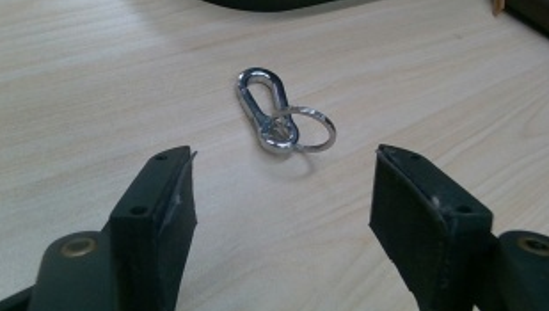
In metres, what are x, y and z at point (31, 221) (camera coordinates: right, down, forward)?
(-0.086, 0.023, 0.129)

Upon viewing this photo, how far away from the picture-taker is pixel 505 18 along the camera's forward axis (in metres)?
0.314

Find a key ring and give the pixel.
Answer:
[274, 111]

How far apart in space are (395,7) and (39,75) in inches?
8.89

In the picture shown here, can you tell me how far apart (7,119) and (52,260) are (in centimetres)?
11.0

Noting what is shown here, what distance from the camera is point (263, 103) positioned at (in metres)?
0.190

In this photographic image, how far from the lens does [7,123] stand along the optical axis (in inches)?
5.61

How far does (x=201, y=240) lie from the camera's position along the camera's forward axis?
0.146m

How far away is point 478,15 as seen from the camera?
303mm

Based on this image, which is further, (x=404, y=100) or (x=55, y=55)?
(x=404, y=100)

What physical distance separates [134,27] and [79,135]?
0.067 metres

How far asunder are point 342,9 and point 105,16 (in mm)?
145

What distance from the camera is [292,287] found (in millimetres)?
150

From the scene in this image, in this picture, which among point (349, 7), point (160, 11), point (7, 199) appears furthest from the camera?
point (349, 7)

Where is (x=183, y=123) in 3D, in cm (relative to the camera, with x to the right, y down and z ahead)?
(-4.0, -1.4, 16.9)

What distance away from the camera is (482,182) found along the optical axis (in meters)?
0.212

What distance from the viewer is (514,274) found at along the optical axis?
63 mm

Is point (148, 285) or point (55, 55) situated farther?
point (55, 55)
